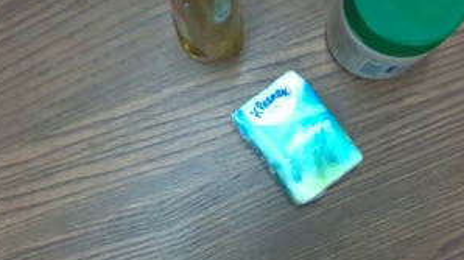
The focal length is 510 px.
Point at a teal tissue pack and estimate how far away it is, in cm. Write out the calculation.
Pixel: (288, 126)
Endpoints: (262, 92), (332, 183)
Size in pixels = √((332 − 262)² + (183 − 92)²) = 115 px
Physical size ≈ 7.3 cm
Depth = focal length × physical size / size in pixels = 510 × 7.3 / 115 = 32.4 cm
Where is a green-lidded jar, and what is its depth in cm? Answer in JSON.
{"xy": [404, 7], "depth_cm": 26.9}
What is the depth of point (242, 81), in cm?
35.5
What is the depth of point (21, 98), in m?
0.36
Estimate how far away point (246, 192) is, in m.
0.35
